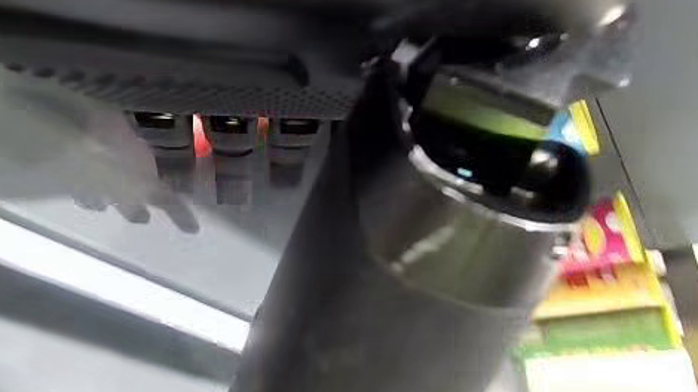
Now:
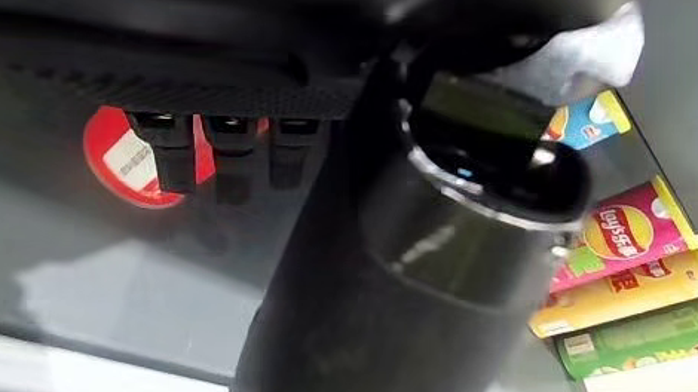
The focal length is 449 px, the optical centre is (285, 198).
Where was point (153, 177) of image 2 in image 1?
hidden
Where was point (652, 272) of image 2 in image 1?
[603, 277]
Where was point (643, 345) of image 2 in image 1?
[584, 340]
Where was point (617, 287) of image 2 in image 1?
[569, 285]
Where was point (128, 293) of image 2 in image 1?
[148, 215]
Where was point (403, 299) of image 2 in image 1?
on the gripper
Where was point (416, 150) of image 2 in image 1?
on the gripper
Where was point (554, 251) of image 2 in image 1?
on the gripper
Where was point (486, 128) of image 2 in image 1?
on the gripper
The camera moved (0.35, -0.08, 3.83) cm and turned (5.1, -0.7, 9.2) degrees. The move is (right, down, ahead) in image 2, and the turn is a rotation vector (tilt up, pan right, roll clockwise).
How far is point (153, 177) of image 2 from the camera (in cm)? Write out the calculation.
In image 1: hidden, so can't triangulate
Estimated depth ≈ 21.3 cm
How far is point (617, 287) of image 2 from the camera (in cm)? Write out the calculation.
In image 1: (569, 285)
Lens distortion: small
Corrected for the turn = (569, 285) rotated by (-5.1, 0.7, -9.2) degrees = (595, 279)
Shift in x = 595 - 617 = -22 px
Pixels from centre = 595 - 285 = 310 px
Depth = (focal length · move right - pixels from centre · move ahead) / shift = (449 · 0.35 - 310 · 3.83) / (-22) = (157.15 - 1187.3) / (-22) = -1030.15 / (-22) = 46.8 cm
